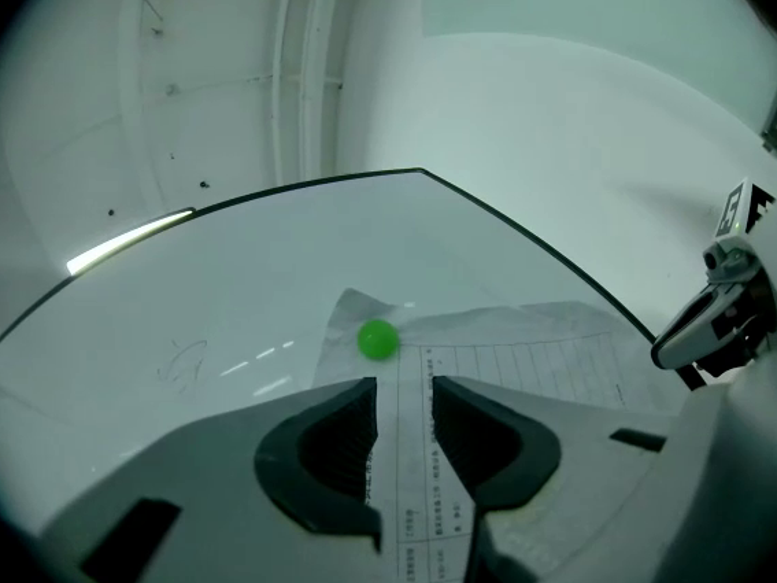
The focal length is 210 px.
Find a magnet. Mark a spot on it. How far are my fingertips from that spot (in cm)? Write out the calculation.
Where the fingertips would meet: pixel (420, 374), depth ~ 11.0 cm
Magnet: pixel (378, 339), depth ~ 14.5 cm
Ahead = object depth - fingertip depth = 14.5 - 11.0 = 3.5 cm
Right of the fingertips ~ -2.7 cm
Down from the fingertips ~ -1.0 cm
Distance = sqrt(ahead**2 + right**2 + down**2) = sqrt(3.5**2 + (-2.7)**2 + (-1.0)**2) = 4.5 cm
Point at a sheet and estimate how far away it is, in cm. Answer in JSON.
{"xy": [541, 355], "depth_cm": 15.1}
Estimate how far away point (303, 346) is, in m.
0.14
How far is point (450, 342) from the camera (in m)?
0.15
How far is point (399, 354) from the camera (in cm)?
14.3
